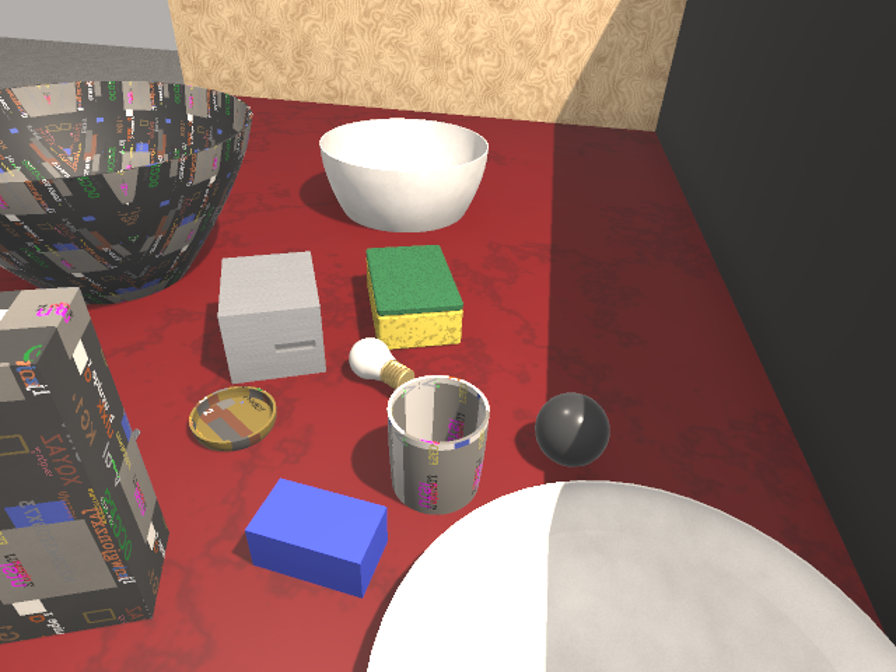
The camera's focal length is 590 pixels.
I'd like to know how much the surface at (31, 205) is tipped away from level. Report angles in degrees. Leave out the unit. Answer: 71
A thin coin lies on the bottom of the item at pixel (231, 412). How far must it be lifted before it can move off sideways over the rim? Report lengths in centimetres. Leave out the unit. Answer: 0.7
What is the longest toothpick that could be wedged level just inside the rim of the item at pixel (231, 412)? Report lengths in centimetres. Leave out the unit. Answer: 4.7
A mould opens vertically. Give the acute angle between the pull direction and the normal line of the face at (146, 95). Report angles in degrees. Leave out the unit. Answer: 73
